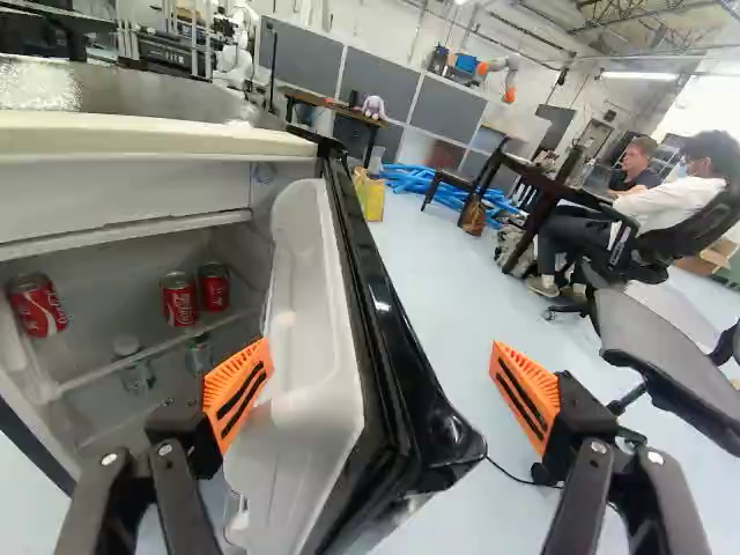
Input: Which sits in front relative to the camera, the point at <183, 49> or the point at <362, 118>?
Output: the point at <362, 118>
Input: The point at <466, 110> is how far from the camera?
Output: 3.28 meters
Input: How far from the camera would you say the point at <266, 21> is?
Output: 2.43 meters
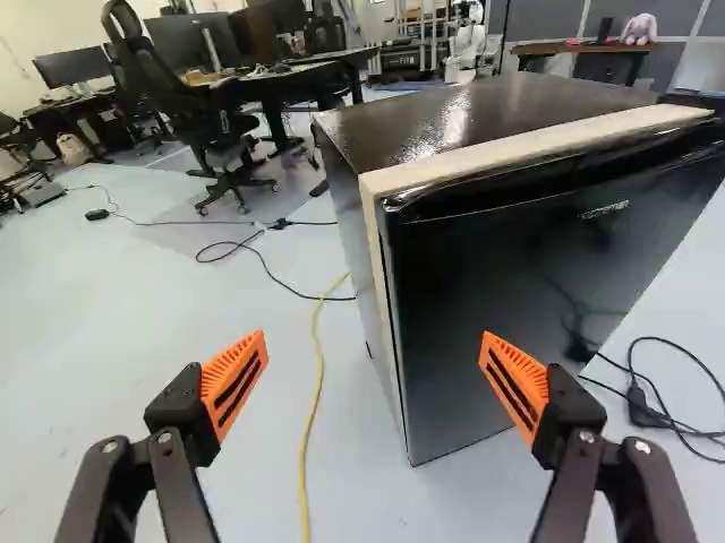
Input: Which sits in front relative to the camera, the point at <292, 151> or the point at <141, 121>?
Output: the point at <292, 151>
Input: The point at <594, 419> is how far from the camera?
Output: 0.11 meters
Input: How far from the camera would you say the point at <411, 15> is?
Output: 4.69 meters
